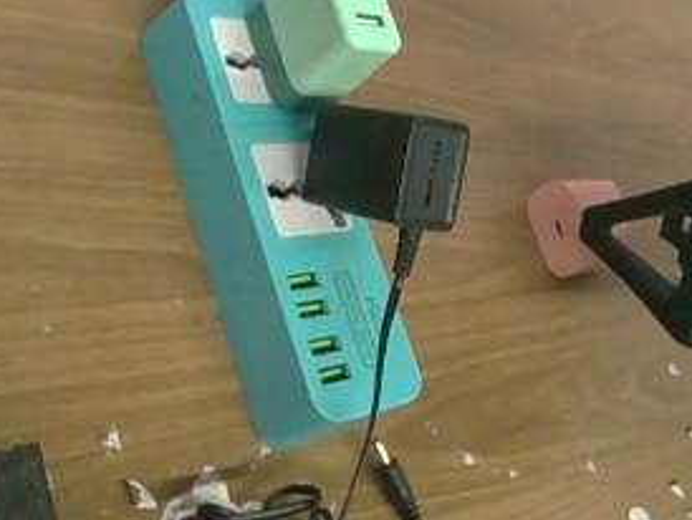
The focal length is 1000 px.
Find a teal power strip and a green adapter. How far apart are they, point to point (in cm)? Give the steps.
Teal power strip: at (296, 266), depth ~ 31.9 cm
Green adapter: at (324, 31), depth ~ 32.4 cm
Offset across the image ~ 7.6 cm
Depth offset = 32.4 - 31.9 = 0.5 cm
Distance = sqrt(offset across the image**2 + depth offset**2) = sqrt(7.6**2 + 0.5**2) = 7.6 cm
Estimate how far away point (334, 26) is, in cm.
32.2
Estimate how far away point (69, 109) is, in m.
0.324
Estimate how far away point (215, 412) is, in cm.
30.9
